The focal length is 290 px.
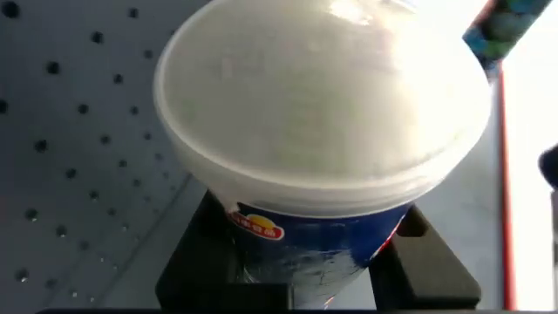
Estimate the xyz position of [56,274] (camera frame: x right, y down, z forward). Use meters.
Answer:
(-0.136, 0.067, 0.173)

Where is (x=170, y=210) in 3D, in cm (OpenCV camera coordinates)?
(-9.6, 4.2, 25.2)

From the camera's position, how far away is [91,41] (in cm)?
14.2

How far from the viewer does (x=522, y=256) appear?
25.3cm

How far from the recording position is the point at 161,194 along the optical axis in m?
0.241

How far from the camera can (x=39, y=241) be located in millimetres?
156

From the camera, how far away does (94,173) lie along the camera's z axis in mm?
174

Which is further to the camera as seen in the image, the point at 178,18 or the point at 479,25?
the point at 479,25

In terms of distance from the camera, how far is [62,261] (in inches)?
6.87

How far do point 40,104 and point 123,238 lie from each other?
0.120 metres

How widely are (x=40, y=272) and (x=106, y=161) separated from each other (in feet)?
0.234

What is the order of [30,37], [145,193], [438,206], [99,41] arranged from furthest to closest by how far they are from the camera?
[438,206] → [145,193] → [99,41] → [30,37]

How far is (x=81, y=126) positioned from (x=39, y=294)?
10.3 cm

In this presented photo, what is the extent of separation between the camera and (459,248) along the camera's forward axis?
247 mm

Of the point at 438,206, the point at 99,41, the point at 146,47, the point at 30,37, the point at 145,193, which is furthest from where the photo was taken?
the point at 438,206

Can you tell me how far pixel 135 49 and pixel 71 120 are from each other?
0.055 meters

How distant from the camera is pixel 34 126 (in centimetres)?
13.2

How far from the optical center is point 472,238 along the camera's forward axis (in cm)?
25.3

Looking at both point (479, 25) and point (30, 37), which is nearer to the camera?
point (30, 37)

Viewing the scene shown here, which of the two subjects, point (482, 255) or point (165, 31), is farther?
point (482, 255)

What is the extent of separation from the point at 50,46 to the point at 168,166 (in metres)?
0.126

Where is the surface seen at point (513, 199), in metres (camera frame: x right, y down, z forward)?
(0.236, 0.036, 0.284)

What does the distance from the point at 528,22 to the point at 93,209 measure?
17.26 inches
